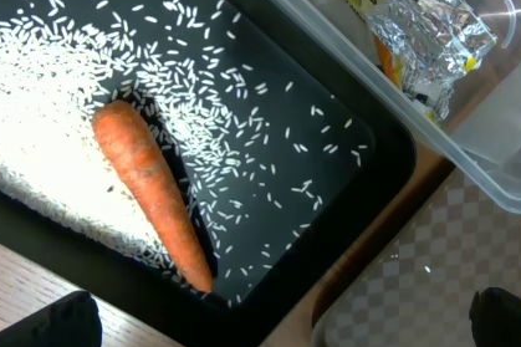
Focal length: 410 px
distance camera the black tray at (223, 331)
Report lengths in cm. approx. 28.3 centimeters
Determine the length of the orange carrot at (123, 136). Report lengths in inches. approx. 5.2 inches
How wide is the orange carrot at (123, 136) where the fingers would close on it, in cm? approx. 2.4 centimeters
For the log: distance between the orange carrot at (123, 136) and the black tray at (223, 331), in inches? approx. 6.0 inches
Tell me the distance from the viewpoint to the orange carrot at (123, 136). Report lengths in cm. approx. 21.8 centimeters
